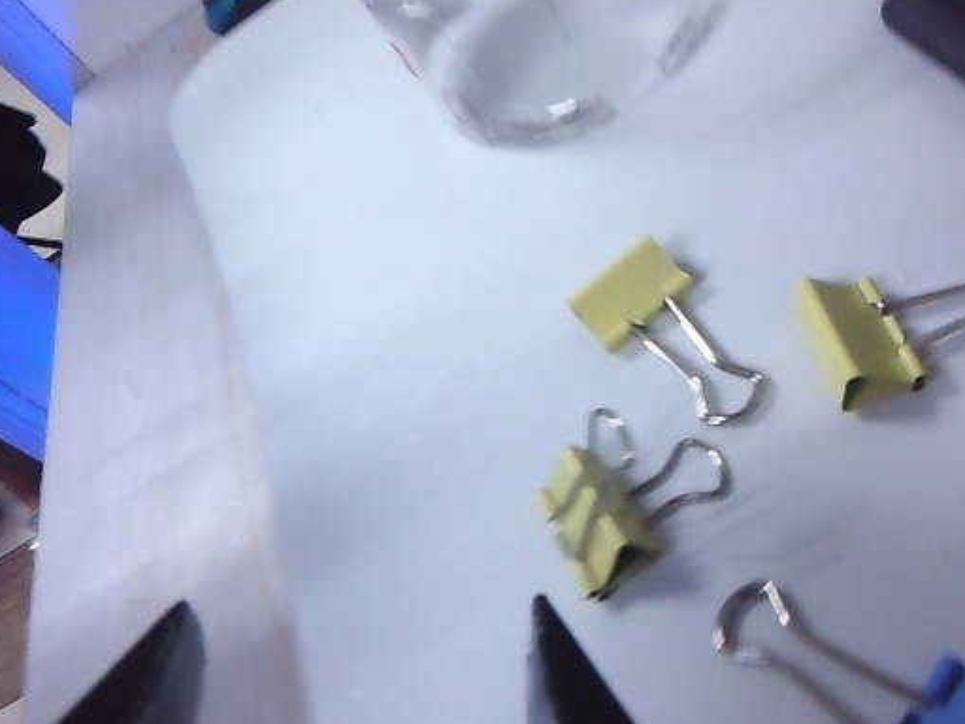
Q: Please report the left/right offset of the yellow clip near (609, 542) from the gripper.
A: Right: 3.9 centimetres.
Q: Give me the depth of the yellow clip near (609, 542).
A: 16.6 centimetres.
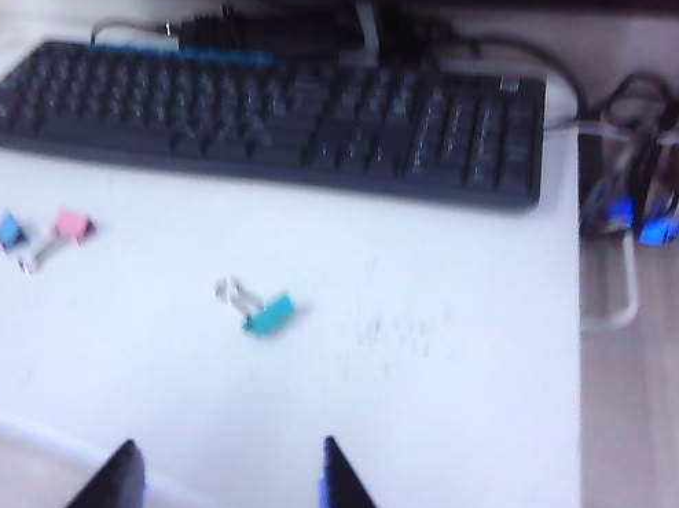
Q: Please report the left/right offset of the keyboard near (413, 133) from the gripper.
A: Right: 8.4 centimetres.
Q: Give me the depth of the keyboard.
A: 42.8 centimetres.
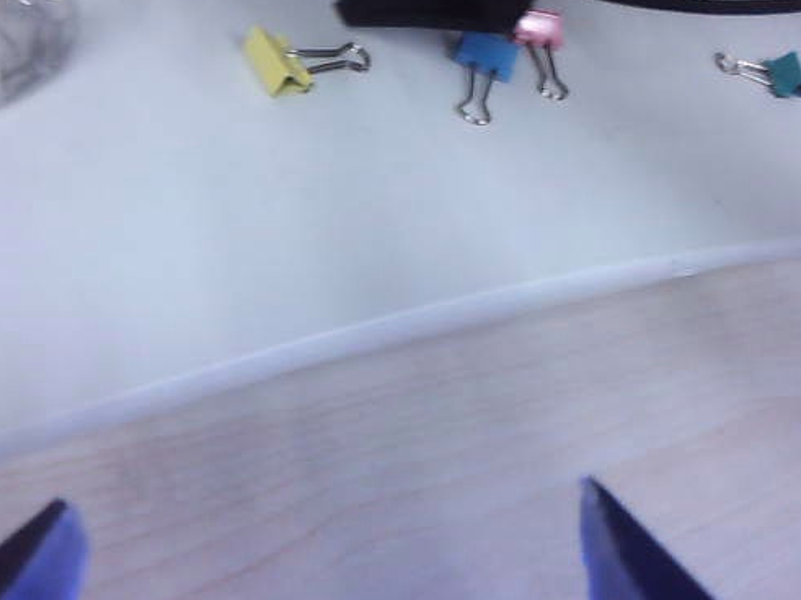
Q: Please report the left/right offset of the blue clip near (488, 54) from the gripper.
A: Right: 4.5 centimetres.
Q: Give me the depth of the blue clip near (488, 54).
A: 31.6 centimetres.
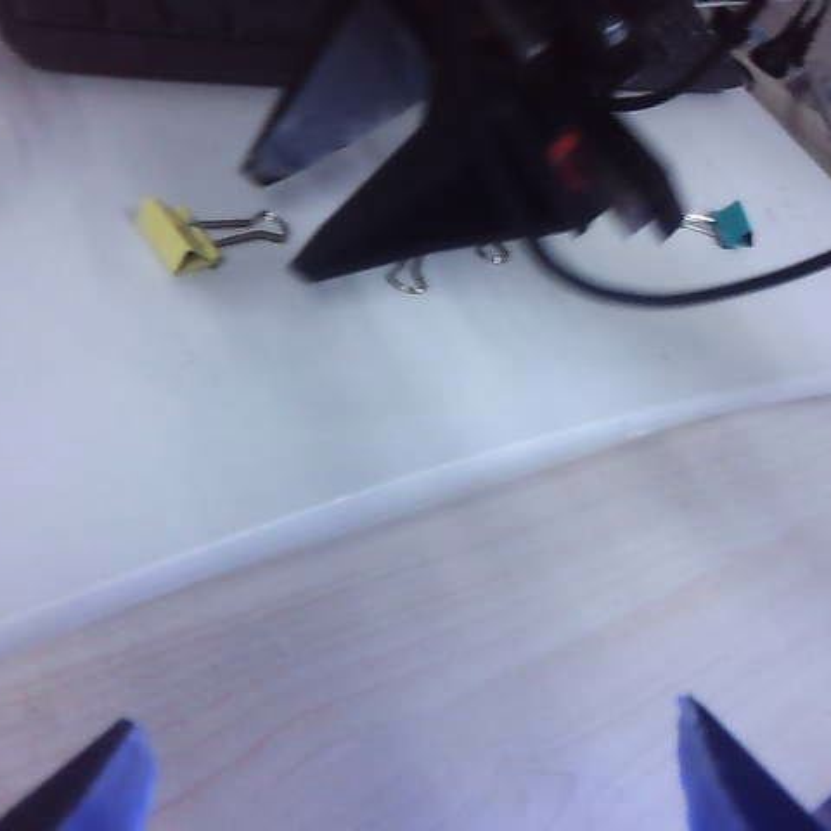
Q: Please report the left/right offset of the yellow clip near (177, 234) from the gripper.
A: Left: 9.2 centimetres.
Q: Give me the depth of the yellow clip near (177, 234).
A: 25.4 centimetres.
